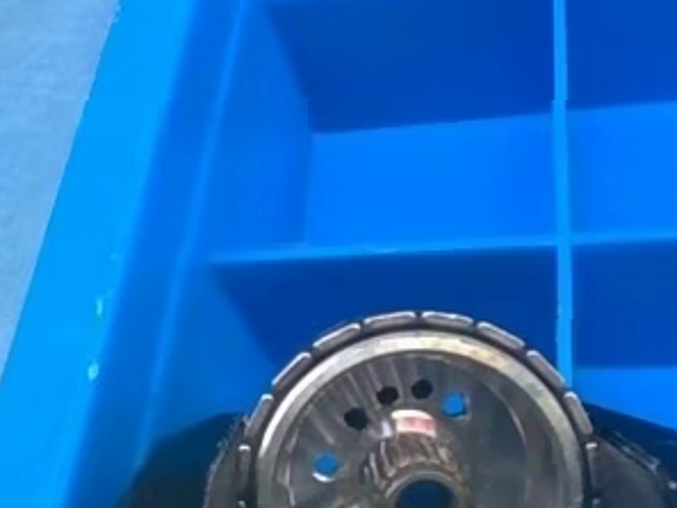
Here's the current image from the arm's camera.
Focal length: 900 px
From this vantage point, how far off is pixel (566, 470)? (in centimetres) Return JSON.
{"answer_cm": 9.0}
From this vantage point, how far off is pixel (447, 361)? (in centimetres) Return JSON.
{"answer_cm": 9.8}
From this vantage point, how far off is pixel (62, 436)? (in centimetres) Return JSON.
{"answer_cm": 9.3}
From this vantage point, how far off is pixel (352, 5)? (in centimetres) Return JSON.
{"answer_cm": 16.2}
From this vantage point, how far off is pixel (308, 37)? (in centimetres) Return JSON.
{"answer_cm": 16.9}
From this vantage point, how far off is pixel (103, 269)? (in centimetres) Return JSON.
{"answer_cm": 10.6}
